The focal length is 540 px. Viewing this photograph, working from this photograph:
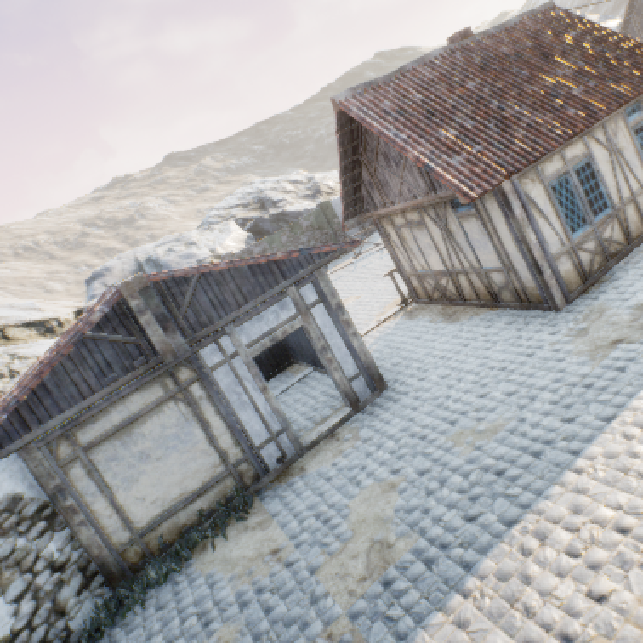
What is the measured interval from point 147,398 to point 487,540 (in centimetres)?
621

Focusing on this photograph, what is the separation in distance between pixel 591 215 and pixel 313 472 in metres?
7.63

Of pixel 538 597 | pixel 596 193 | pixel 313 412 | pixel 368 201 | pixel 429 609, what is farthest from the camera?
pixel 368 201

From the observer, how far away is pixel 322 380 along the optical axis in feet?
47.5

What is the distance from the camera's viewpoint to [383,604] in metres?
6.73

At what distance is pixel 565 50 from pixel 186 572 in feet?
45.7

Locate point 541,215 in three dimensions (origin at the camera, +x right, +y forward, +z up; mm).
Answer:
(4472, 10357, 2154)

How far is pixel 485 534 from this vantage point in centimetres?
672

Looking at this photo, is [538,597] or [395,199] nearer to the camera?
[538,597]

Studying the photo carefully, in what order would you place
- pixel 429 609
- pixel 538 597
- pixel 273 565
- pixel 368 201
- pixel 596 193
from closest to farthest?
pixel 538 597
pixel 429 609
pixel 273 565
pixel 596 193
pixel 368 201

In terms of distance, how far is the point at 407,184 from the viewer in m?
12.3

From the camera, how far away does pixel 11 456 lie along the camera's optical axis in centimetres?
954

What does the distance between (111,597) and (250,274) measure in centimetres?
569

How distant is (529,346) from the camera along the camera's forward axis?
10108mm

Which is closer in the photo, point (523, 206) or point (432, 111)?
point (523, 206)

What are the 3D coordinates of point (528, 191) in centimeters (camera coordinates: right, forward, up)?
(415, 1021, 261)

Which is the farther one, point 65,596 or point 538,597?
point 65,596

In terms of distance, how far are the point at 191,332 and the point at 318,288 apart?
2558 mm

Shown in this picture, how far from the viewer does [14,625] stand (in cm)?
895

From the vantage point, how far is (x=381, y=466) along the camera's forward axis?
9.30m

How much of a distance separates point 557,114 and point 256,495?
9.86 m

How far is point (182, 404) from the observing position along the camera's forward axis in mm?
10411

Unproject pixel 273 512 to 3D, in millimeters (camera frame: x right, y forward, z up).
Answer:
(-734, 9948, -3147)
